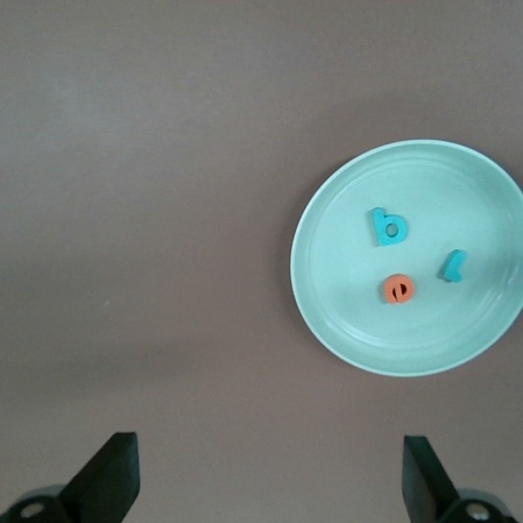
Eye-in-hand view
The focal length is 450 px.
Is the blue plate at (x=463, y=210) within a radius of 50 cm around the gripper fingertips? yes
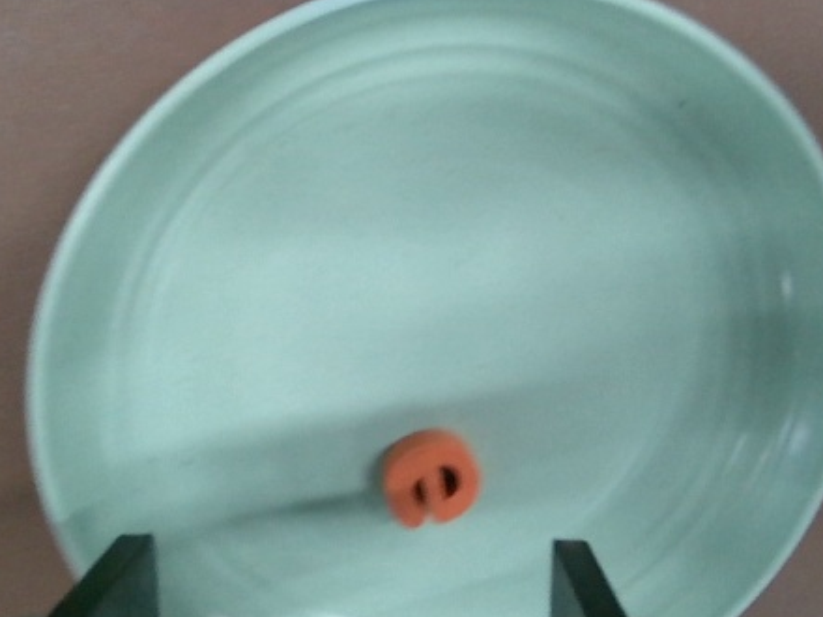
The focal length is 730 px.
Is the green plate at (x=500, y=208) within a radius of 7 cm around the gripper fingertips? no
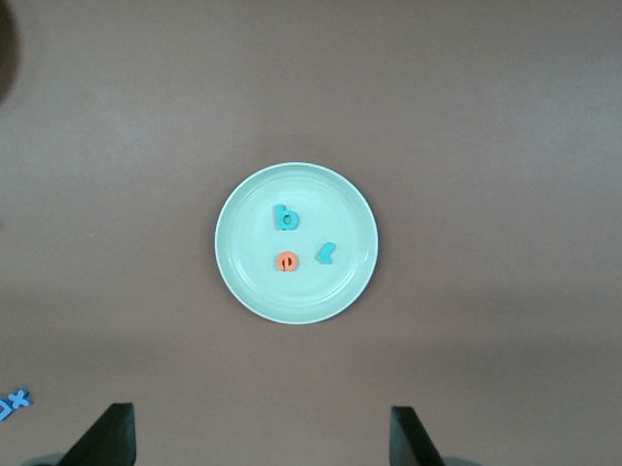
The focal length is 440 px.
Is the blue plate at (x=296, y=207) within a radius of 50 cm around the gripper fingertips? yes
